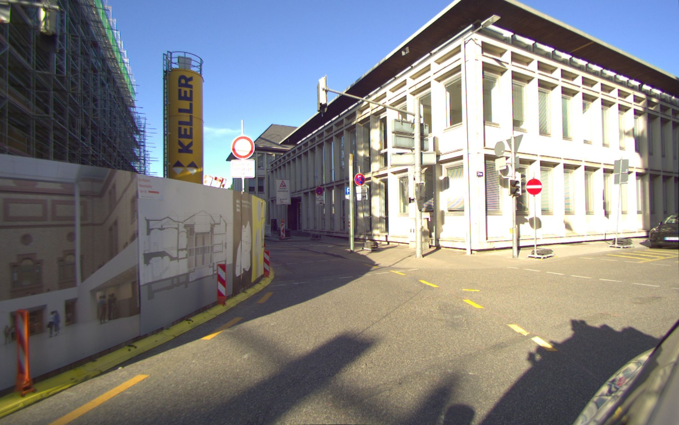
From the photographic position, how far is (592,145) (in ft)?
62.3

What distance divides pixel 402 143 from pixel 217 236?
29.9 ft

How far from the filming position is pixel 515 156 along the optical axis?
608 inches

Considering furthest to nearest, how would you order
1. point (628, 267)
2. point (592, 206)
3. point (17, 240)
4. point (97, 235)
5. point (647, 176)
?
point (647, 176) > point (592, 206) > point (628, 267) > point (97, 235) > point (17, 240)

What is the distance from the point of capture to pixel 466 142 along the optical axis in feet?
46.5

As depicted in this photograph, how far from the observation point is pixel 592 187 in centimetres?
1921

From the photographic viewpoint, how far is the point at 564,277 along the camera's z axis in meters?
8.65

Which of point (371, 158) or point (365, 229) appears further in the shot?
point (365, 229)

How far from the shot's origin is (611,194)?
789 inches

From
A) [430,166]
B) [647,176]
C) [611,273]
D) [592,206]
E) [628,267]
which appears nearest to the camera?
[611,273]

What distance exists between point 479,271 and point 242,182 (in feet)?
145

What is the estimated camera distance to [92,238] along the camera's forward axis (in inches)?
149

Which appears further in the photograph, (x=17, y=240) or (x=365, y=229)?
(x=365, y=229)

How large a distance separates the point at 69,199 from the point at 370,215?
19.6m

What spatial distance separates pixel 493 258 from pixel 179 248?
1101 centimetres

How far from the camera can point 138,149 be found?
49.7m

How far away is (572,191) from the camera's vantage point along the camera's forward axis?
1791 centimetres

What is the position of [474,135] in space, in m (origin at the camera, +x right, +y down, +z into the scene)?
(5.58, -2.80, 14.07)

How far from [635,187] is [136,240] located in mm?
26228

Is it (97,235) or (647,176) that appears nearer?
(97,235)

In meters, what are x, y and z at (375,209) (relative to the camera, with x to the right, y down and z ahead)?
(2.46, 0.07, 21.48)

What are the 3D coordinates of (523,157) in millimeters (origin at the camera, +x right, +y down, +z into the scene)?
(8498, -2209, 15796)

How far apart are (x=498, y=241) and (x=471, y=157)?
353 centimetres
